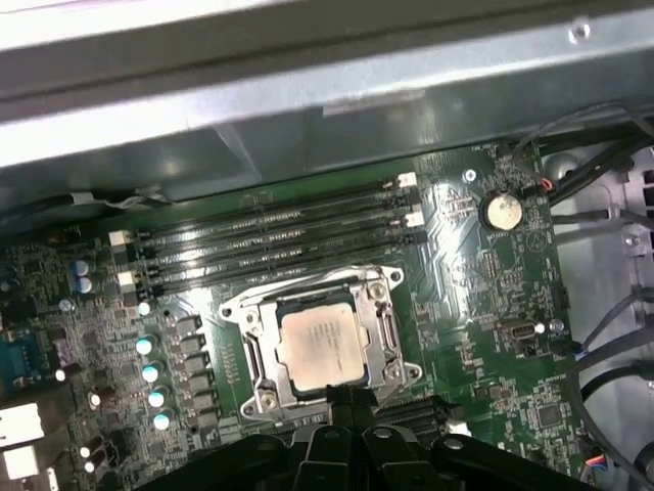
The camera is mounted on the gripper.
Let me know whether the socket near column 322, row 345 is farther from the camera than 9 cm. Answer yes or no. yes
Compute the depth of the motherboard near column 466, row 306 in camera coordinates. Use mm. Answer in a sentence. In this image, the depth of the motherboard near column 466, row 306 is roughly 232 mm.
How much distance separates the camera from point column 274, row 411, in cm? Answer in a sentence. The estimated depth of point column 274, row 411 from the camera is 22.5 cm.
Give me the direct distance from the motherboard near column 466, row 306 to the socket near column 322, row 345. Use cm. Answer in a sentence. The vector from the motherboard near column 466, row 306 to the socket near column 322, row 345 has a length of 8.6 cm.
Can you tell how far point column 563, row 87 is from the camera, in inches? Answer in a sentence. Along the camera's viewing axis, point column 563, row 87 is 5.7 in out.
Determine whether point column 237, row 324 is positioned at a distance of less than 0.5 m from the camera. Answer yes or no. yes
